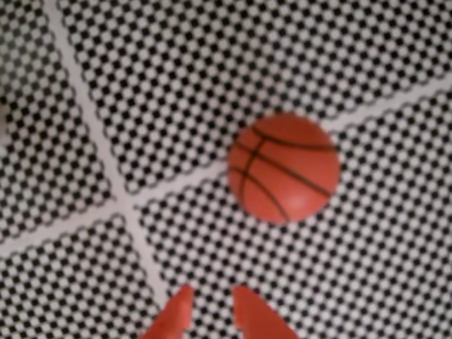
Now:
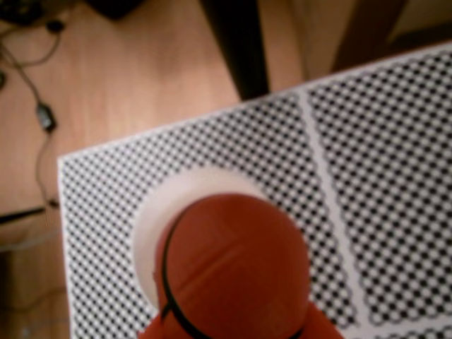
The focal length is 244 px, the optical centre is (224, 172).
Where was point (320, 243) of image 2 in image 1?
[70, 101]
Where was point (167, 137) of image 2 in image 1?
out of view
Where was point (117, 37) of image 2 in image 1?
out of view
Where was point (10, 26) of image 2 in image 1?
out of view
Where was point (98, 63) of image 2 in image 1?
out of view
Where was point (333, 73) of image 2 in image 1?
out of view
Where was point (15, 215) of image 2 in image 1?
out of view
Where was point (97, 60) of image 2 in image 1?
out of view
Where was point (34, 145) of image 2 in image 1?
out of view
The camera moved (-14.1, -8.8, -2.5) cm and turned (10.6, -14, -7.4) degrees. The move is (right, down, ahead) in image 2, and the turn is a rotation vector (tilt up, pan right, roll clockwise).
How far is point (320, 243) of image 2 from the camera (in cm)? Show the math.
Same point in image 1: (70, 101)
Lens distortion: small
With the camera's turn undone = (70, 101) rotated by (-10.6, 14, 7.4) degrees = (153, 140)
Parallax in x = 153 - 320 = -167 px
Pixels from centre = 153 - 224 = -71 px
Depth = (focal length × move right - pixels from centre × move ahead) / parallax = (244 × (-14.1) - (-71) × (-2.5)) / (-167) = (-3440.4 - 177.5) / (-167) = -3617.9 / (-167) = 21.7 cm
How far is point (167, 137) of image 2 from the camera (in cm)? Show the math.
Same point in image 1: out of view, so can't triangulate
Depth by eye ≈ 26.8 cm
